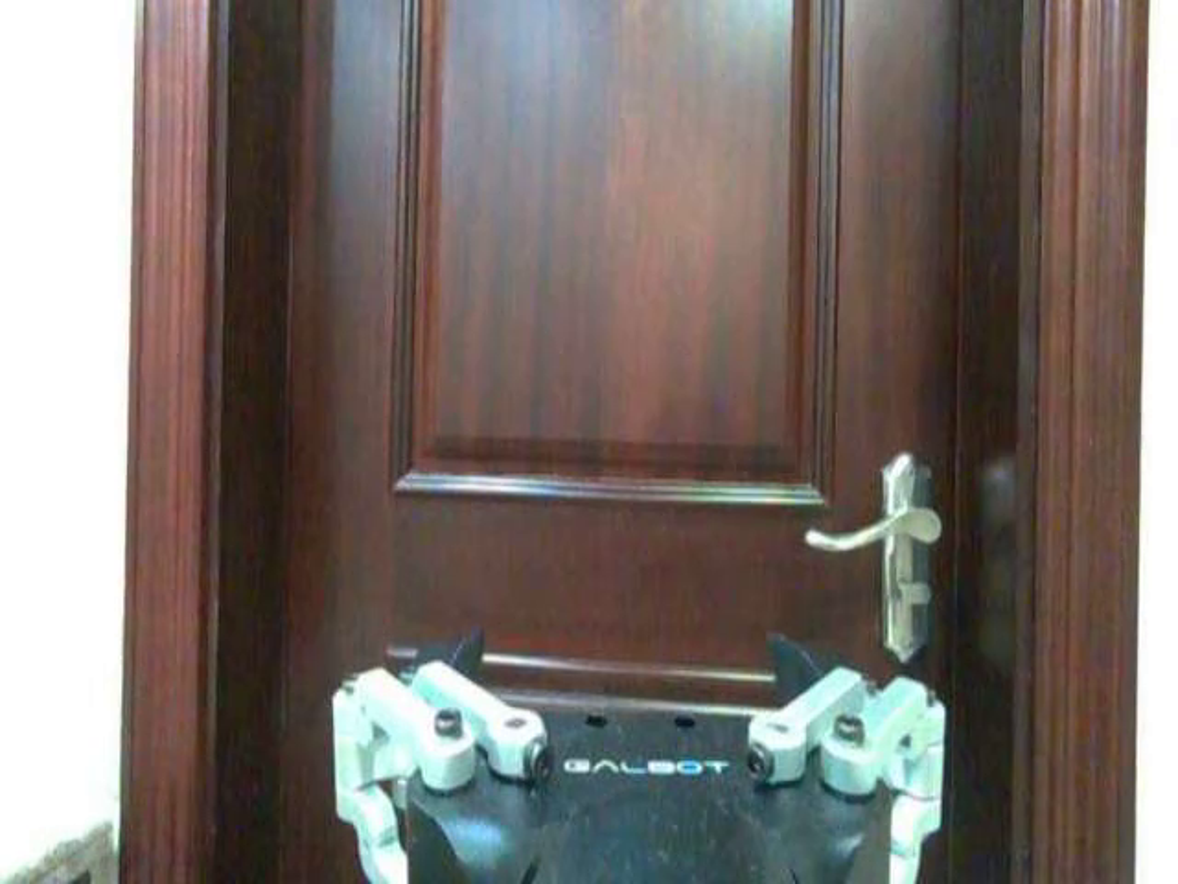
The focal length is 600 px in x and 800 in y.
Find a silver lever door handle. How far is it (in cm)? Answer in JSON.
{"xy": [917, 523], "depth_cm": 51.8}
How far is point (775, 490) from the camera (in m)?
0.571
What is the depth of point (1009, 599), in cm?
48.5
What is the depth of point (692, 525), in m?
0.579
